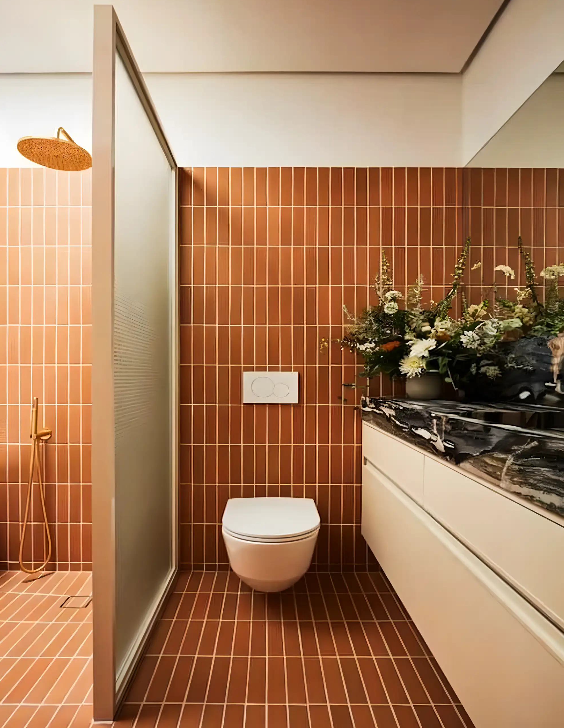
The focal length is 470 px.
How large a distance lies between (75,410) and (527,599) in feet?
6.66

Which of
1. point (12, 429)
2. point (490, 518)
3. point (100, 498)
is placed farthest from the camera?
point (12, 429)

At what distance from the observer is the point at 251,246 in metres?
2.29

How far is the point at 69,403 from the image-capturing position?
7.40ft

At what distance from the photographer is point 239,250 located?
2286mm

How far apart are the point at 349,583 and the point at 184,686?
3.04ft

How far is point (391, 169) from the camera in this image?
2306 mm

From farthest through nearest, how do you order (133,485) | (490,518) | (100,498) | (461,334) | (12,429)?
1. (12,429)
2. (461,334)
3. (133,485)
4. (100,498)
5. (490,518)

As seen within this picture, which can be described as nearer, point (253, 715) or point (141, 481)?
point (253, 715)

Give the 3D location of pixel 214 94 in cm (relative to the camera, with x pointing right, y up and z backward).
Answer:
(-33, 133, -230)

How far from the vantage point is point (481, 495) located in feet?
3.36

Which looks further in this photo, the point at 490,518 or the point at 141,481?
the point at 141,481

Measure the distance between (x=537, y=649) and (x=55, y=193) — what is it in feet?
8.11

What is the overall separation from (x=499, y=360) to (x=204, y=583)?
1621 millimetres

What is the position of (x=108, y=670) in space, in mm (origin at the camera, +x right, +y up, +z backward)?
(-488, -862, -1312)

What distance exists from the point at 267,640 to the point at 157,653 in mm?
389

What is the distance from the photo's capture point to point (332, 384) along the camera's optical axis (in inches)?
90.6

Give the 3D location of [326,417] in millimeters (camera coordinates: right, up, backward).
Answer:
(217, -262, -2298)

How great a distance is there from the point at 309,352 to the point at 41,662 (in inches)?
62.9

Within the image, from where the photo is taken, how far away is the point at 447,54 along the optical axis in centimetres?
214

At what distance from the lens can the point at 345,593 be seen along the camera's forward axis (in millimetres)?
2069

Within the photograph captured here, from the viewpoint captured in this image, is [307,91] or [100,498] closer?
[100,498]

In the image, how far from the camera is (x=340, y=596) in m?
2.04
